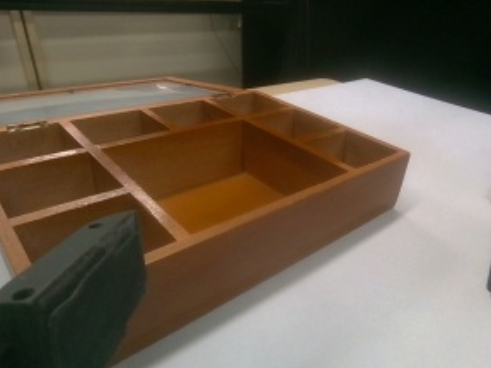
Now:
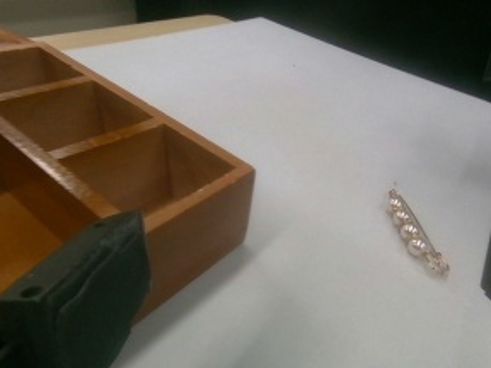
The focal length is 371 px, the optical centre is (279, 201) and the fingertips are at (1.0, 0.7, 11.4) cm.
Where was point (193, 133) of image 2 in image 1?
[367, 135]
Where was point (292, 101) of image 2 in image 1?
[405, 133]
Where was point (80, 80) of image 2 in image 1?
[287, 109]
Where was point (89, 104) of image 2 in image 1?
[289, 123]
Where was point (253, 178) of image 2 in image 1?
[408, 158]
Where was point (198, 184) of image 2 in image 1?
[366, 162]
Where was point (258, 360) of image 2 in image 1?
[409, 275]
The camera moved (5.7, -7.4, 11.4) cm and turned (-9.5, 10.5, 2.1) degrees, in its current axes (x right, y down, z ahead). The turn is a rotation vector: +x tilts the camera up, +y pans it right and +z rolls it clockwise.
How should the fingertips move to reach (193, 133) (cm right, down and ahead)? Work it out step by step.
Same point in image 1: (367, 135)
Lens distortion: small
Corrected for the turn = (367, 135) rotated by (9.5, -10.5, -2.1) degrees = (296, 69)
Shift in x = 296 − 193 = 103 px
Pixels from centre = 296 − 279 = 17 px
Depth = (focal length × move right − pixels from centre × move ahead) ÷ shift = (371 × 5.7 − 17 × 11.4) ÷ 103 = (2114.7 − 193.8) ÷ 103 = 1920.9 ÷ 103 = 18.6 cm
Right of the camera = (x − centre x) × depth ÷ focal length = (193 − 279) × 18.6 ÷ 371 = -4.3 cm
Down from the camera = (y − centre y) × depth ÷ focal length = (133 − 201) × 18.6 ÷ 371 = -3.4 cm
Offset = (right, down, depth) − fingertips = (-4.3, -3.4, 18.6) − (1.0, 0.7, 11.4) = (-5.3, -4.1, 7.2) cm
Would the fingertips close on that exact spot? no
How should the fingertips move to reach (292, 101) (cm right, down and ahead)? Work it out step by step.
Same point in image 1: (405, 133)
Lens distortion: small
Corrected for the turn = (405, 133) rotated by (9.5, -10.5, -2.1) degrees = (333, 68)
Shift in x = 333 − 292 = 41 px
Pixels from centre = 333 − 279 = 54 px
Depth = (focal length × move right − pixels from centre × move ahead) ÷ shift = (371 × 5.7 − 54 × 11.4) ÷ 41 = (2114.7 − 615.6) ÷ 41 = 1499.1 ÷ 41 = 36.6 cm
Right of the camera = (x − centre x) × depth ÷ focal length = (292 − 279) × 36.6 ÷ 371 = 1.3 cm
Down from the camera = (y − centre y) × depth ÷ focal length = (101 − 201) × 36.6 ÷ 371 = -9.9 cm
Offset = (right, down, depth) − fingertips = (1.3, -9.9, 36.6) − (1.0, 0.7, 11.4) = (0.3, -10.6, 25.2) cm
Would the fingertips close on that exact spot? no
